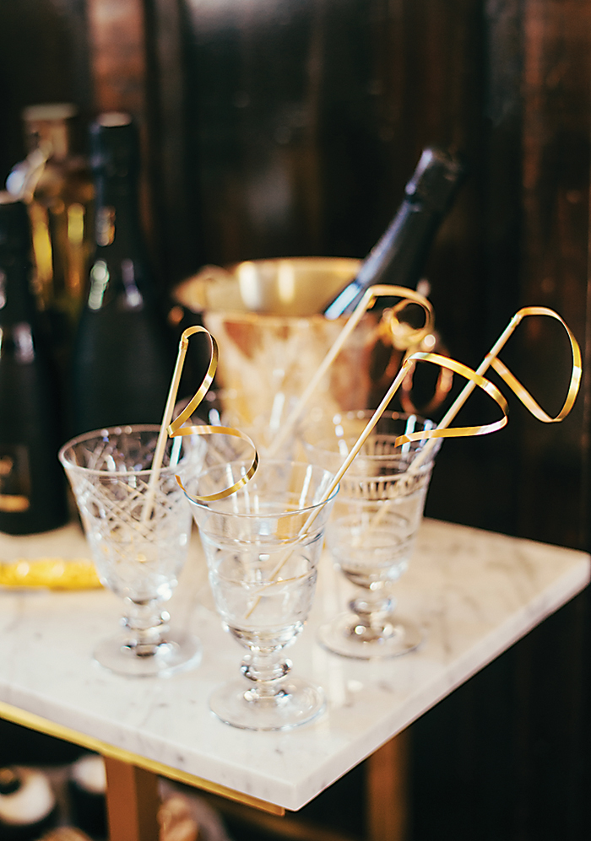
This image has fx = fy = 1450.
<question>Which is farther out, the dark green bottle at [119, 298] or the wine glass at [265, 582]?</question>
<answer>The dark green bottle.</answer>
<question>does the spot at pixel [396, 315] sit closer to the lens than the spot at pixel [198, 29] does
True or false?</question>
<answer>True.</answer>
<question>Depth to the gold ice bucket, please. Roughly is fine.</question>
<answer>0.99 m.</answer>
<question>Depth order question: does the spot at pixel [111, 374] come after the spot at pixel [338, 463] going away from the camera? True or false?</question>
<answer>True.</answer>
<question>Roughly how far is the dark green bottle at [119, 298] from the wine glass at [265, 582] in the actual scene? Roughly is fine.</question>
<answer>0.37 m.</answer>
